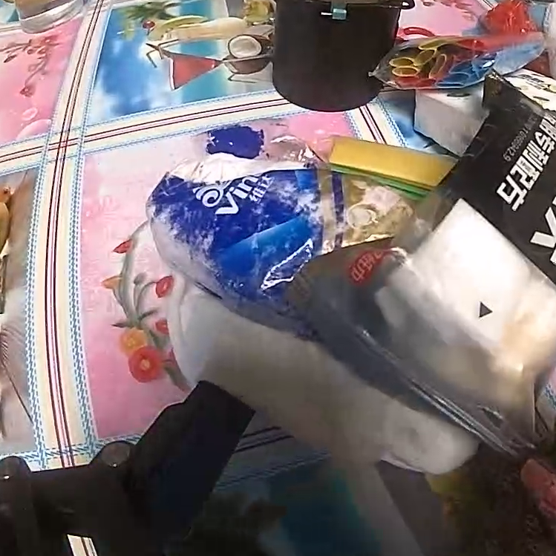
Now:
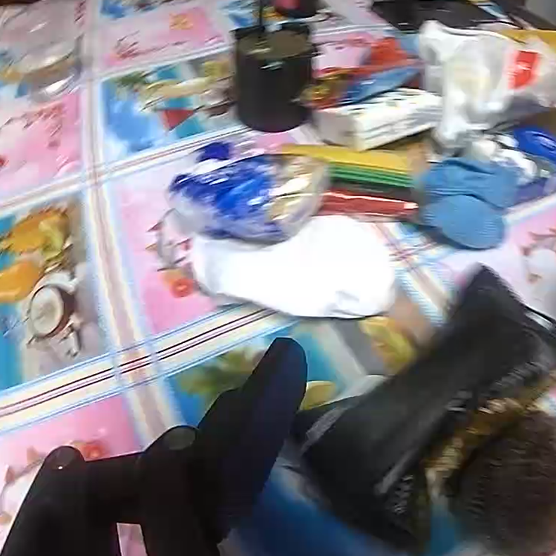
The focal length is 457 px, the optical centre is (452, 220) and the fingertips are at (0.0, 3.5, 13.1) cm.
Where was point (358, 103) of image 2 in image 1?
[471, 91]
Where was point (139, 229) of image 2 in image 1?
[100, 246]
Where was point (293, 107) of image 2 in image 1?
[367, 82]
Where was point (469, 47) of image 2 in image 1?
out of view
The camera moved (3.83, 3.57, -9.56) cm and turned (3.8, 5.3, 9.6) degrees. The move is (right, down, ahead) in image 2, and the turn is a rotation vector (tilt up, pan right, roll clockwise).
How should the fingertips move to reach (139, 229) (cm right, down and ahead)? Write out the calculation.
Same point in image 1: (100, 246)
Lens distortion: too large to triangulate
Depth by eye ~ 21.5 cm
Right of the camera ~ -17.7 cm
Down from the camera ~ 0.5 cm
Offset = (right, down, depth) - fingertips = (-17.7, 0.5, 21.5) - (0.0, 3.5, 13.1) = (-17.7, -3.0, 8.4) cm
Is that point where the fingertips would close? no
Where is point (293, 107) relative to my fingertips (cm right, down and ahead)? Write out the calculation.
Same point in image 1: (367, 82)
Lens distortion: too large to triangulate
Depth by eye ~ 29.4 cm
Right of the camera ~ -10.9 cm
Down from the camera ~ -7.8 cm
Offset = (right, down, depth) - fingertips = (-10.9, -7.8, 29.4) - (0.0, 3.5, 13.1) = (-10.9, -11.3, 16.3) cm
Is that point where the fingertips would close? no
